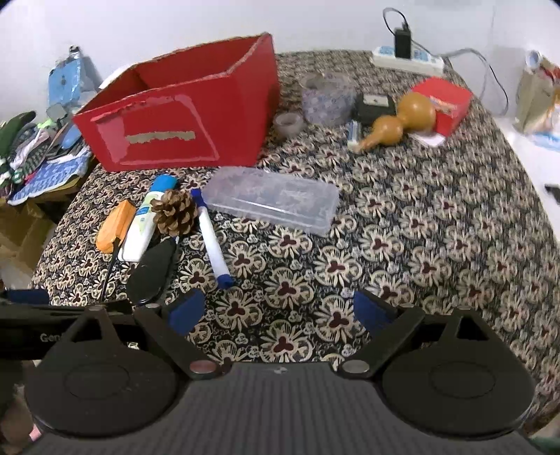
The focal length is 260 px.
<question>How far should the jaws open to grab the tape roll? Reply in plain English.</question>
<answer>From the image, the width of the tape roll is estimated at 4.5 centimeters.</answer>
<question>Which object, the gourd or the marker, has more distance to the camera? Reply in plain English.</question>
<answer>Between the gourd and the marker, the more distant from the lens is the gourd.</answer>
